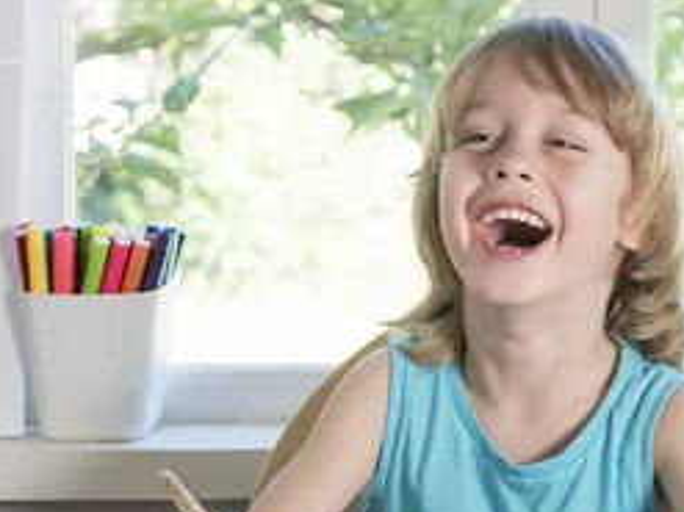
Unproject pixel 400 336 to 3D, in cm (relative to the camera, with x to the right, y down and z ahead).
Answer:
(5, 7, 170)

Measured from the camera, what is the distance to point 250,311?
2.12m

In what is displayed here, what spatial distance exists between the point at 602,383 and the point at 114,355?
0.54 metres

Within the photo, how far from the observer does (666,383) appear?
159 centimetres

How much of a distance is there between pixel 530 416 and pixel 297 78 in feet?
2.01

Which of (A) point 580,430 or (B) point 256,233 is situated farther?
(B) point 256,233

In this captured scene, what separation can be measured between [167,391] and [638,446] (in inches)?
26.8

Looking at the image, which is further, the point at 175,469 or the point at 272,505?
the point at 175,469

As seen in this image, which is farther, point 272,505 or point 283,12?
point 283,12

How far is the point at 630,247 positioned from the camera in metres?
1.65

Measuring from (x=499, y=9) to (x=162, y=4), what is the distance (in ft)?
1.12

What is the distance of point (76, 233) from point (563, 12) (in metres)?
0.53

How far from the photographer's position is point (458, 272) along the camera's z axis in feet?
5.36

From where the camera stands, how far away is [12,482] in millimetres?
1938

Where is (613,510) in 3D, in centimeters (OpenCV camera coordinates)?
(20, 19, 154)

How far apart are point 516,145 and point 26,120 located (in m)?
0.69

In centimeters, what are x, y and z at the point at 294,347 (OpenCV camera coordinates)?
(-5, 9, 212)

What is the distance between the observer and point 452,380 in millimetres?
1619

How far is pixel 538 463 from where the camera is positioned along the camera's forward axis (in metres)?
1.56

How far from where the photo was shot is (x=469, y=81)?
5.28 feet

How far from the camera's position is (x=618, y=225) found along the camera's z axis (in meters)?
1.62
